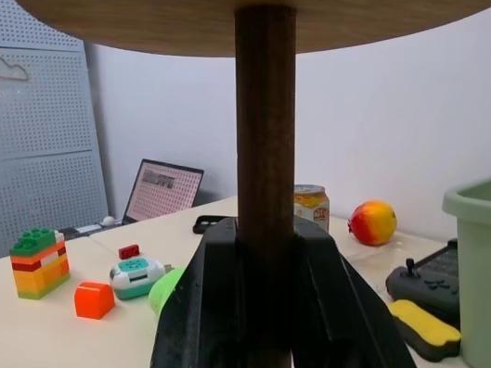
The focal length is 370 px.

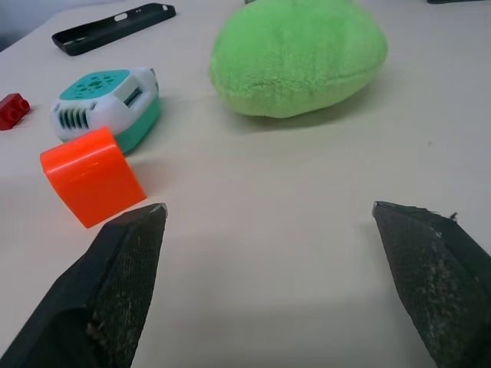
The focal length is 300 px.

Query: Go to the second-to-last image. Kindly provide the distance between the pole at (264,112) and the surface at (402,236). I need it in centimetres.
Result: 63.1
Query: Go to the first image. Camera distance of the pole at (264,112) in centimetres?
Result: 7.6
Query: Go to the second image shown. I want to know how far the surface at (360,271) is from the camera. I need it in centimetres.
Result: 10.5
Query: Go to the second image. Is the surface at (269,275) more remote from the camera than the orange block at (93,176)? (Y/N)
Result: N
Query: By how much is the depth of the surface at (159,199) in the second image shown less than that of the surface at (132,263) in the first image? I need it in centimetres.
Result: 32.6
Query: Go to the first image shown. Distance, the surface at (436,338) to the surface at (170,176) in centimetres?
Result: 91.3
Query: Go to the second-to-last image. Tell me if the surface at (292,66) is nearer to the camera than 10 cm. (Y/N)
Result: Y
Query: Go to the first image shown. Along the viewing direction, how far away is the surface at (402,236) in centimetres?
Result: 63.9
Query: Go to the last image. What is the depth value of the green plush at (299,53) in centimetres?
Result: 14.4
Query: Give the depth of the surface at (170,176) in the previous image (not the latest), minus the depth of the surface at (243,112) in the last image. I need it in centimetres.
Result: 97.4
